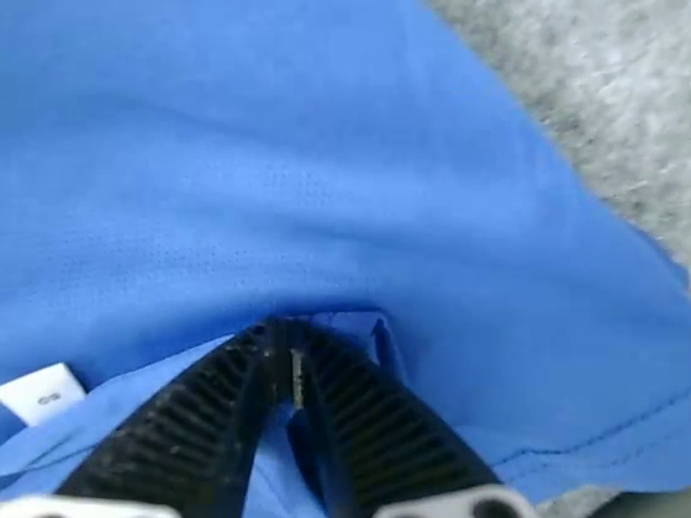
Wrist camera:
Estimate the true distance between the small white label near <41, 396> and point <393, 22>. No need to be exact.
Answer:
12 cm
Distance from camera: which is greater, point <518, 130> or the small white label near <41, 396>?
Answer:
the small white label near <41, 396>
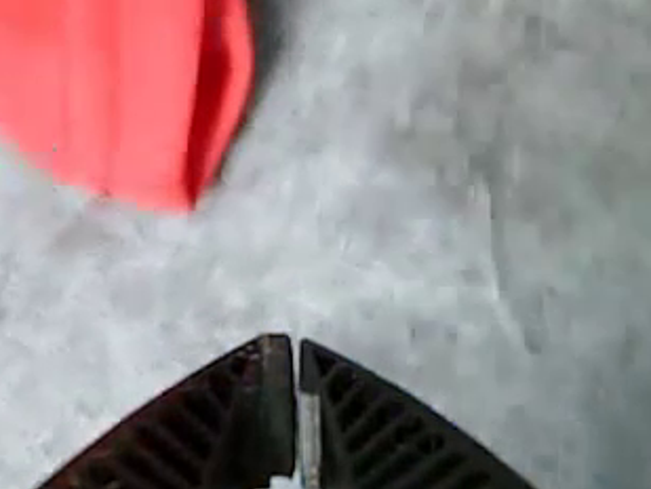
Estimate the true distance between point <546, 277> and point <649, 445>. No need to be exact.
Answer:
4 cm
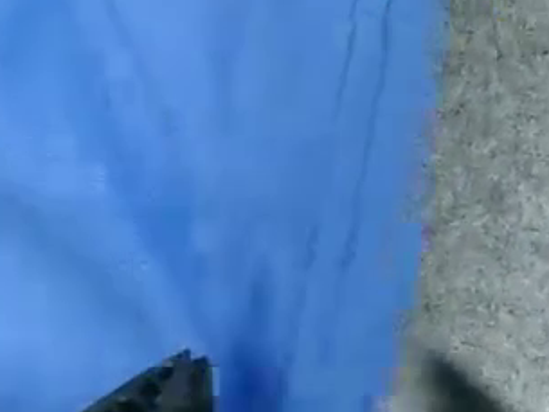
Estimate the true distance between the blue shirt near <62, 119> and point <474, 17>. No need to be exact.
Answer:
13 cm
